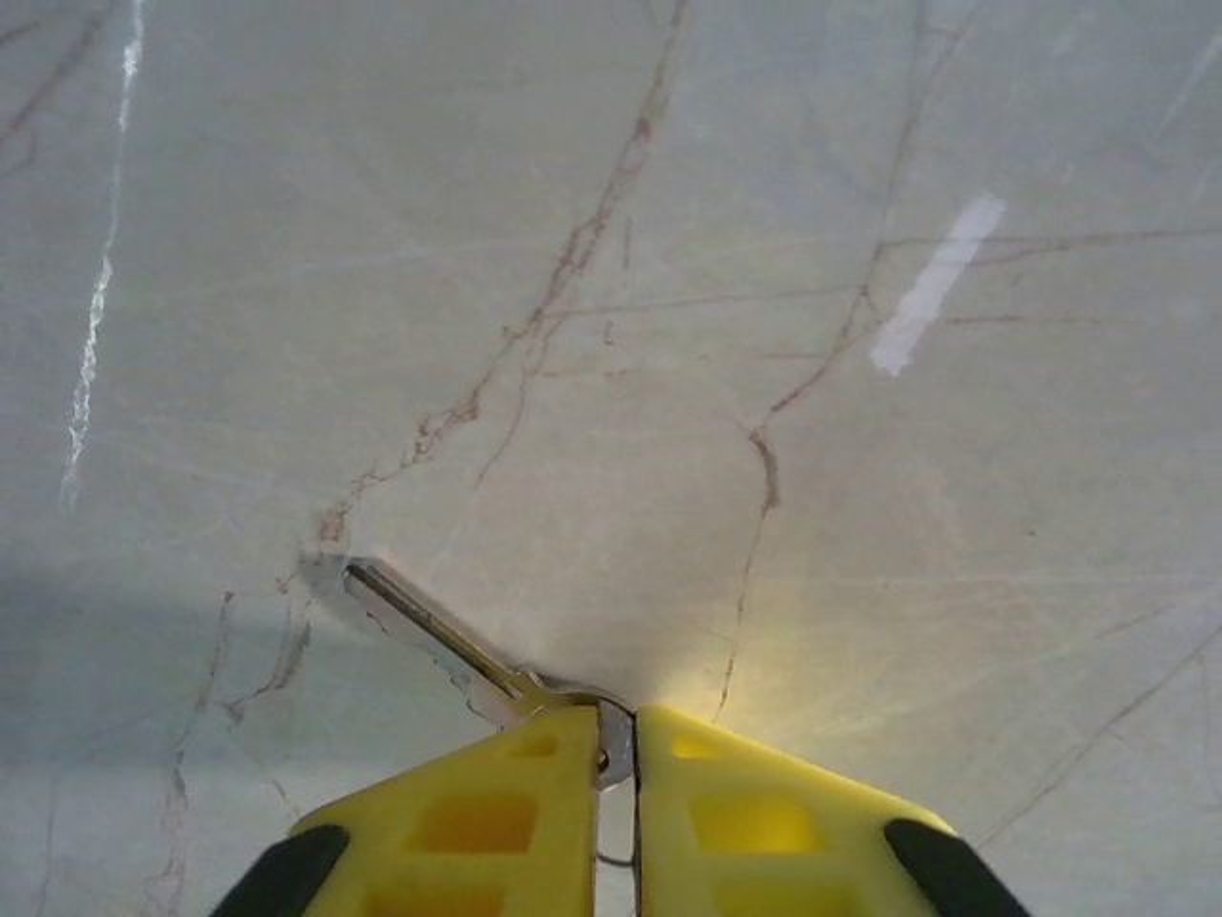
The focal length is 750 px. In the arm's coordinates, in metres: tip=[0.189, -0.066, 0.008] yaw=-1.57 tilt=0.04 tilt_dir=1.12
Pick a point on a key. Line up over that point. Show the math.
Key: pixel (440, 640)
Spot straight below the gripper: (614, 730)
Error right in the image: about -0.021 m
Error up in the image: about 0.014 m
Image right, in the arm's axes = (cos(yaw), sin(yaw)) = (cos(-1.57), sin(-1.57)) = (0.001, -1.000)
Image up, in the arm's axes = (-sin(yaw), cos(yaw)) = (1.000, 0.001)
Move = error right * image right + error up * image up = -0.021 * (0.001, -1.000) + 0.014 * (1.000, 0.001) = (0.014, 0.021) m
New position = tip + move = (0.189, -0.066) + (0.014, 0.021) = (0.203, -0.045) m
Length of the move = sqrt(0.014^2 + 0.021^2) = 0.025 m
Lined up already (within 0.02 m)? 0.025 >= 0.02, so no
